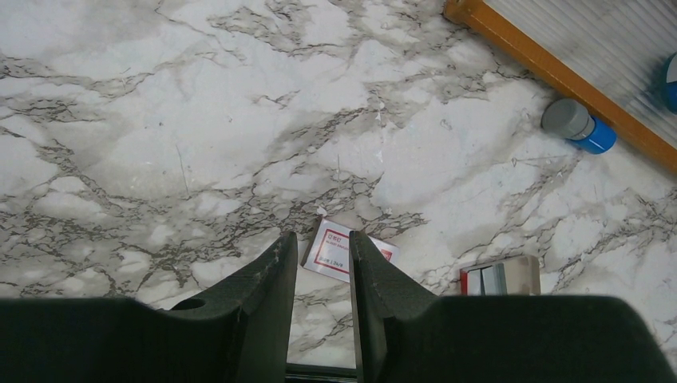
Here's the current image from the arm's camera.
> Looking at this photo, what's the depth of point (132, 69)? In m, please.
The z-distance from the camera to point (132, 69) is 0.219 metres.
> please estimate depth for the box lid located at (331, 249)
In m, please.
Relative to the camera, the box lid located at (331, 249) sits at a depth of 0.256 metres.
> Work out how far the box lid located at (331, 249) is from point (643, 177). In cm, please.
Measured in 3D, the distance from the box lid located at (331, 249) to point (643, 177) is 35.7 centimetres.
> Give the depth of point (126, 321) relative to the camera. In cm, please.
The distance between the lens and point (126, 321) is 3.3 centimetres.
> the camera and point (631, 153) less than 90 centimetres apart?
yes
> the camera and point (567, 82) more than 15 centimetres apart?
yes
